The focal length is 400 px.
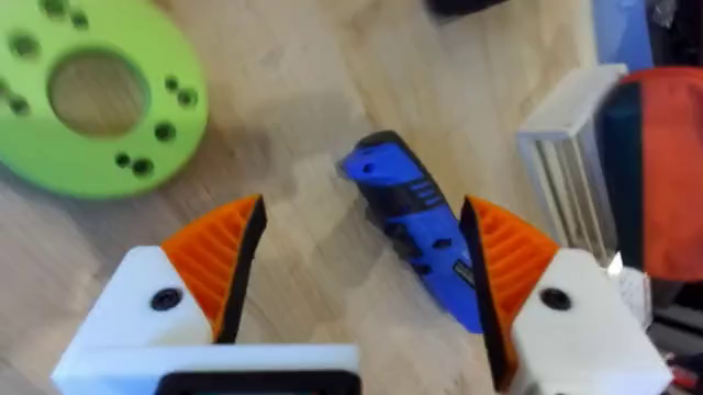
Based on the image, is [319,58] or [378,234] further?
[378,234]

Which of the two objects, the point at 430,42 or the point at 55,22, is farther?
the point at 430,42

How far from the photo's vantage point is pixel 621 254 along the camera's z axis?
0.423m

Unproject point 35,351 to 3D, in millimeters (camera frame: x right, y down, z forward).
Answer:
(-150, 75, 188)

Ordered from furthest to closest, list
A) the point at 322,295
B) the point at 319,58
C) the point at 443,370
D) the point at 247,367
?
the point at 443,370 > the point at 322,295 > the point at 319,58 > the point at 247,367

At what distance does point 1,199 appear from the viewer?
17.2 centimetres

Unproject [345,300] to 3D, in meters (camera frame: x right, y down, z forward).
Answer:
(-0.008, 0.079, 0.291)

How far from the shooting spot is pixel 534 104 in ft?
1.283

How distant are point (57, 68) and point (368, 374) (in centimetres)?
27.8

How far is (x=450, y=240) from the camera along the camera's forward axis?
284 millimetres

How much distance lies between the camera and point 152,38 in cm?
17.5

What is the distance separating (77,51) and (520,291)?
0.641 feet

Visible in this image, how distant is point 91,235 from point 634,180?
0.418 m

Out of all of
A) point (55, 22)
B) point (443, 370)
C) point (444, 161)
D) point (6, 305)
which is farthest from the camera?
point (443, 370)

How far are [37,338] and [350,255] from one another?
0.584ft

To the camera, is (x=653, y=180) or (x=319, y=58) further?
(x=653, y=180)

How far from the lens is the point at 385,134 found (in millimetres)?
262

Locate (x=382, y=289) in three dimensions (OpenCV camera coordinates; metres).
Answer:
(0.021, 0.075, 0.310)

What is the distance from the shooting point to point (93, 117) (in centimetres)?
18.3

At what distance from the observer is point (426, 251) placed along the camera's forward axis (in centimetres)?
28.3

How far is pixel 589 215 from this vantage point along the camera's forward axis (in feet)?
1.327

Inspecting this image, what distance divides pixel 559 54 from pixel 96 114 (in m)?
0.404

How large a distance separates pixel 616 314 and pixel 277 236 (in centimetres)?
18.3
